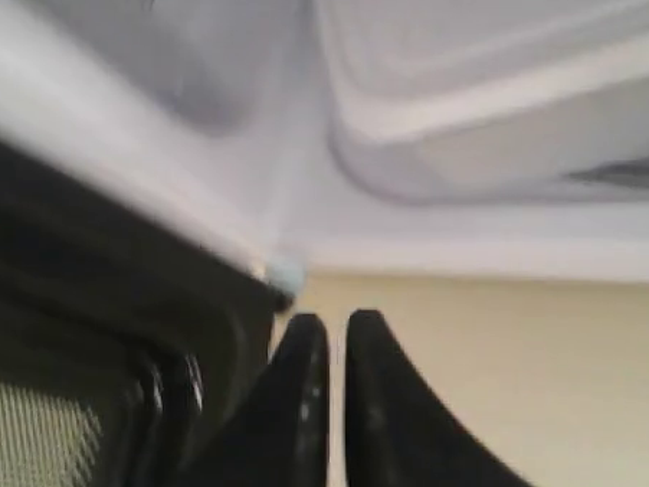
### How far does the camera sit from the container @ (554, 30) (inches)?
About 6.0 in.

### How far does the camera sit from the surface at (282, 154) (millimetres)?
Depth: 262 mm.

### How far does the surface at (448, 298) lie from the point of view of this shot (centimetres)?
I'd estimate 27.1 cm.

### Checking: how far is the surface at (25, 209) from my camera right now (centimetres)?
Around 19.4 cm.

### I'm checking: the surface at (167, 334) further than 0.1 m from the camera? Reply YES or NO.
YES

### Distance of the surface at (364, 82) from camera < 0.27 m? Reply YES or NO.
YES

